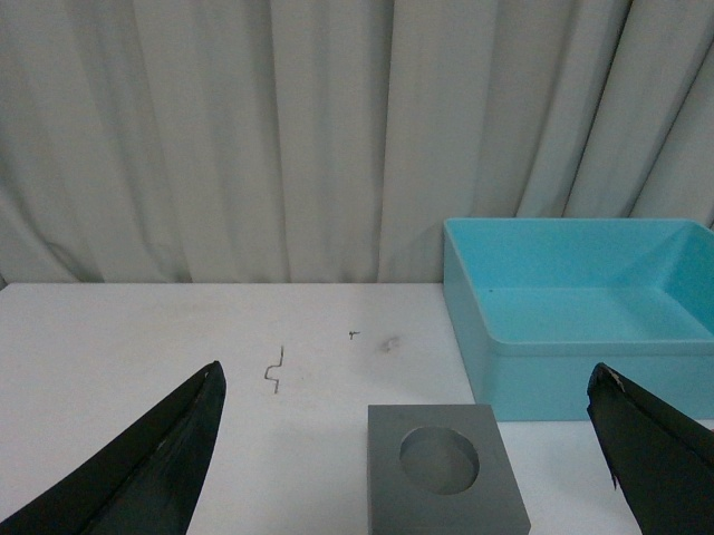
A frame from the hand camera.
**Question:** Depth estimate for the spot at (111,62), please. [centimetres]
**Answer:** 44.1cm

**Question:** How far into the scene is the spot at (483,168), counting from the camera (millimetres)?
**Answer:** 515mm

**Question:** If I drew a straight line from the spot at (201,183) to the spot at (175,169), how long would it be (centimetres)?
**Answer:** 3.0cm

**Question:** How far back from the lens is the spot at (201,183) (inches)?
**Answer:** 19.8in

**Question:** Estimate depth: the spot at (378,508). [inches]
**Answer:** 10.4in

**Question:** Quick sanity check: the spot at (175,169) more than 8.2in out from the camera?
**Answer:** Yes

